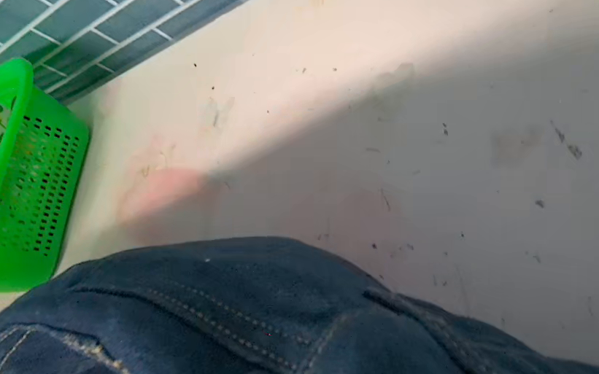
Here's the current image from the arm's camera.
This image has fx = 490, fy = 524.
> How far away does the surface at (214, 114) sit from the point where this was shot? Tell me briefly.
The surface at (214, 114) sits about 0.493 m away.
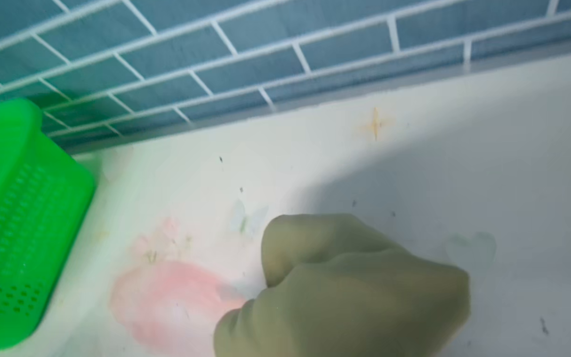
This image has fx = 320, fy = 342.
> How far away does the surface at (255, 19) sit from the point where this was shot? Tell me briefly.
The surface at (255, 19) sits about 0.299 m away.
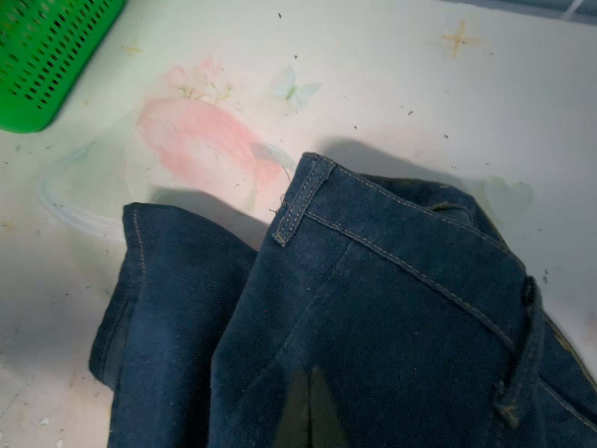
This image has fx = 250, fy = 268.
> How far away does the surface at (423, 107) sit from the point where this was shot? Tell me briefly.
The surface at (423, 107) sits about 0.215 m away.
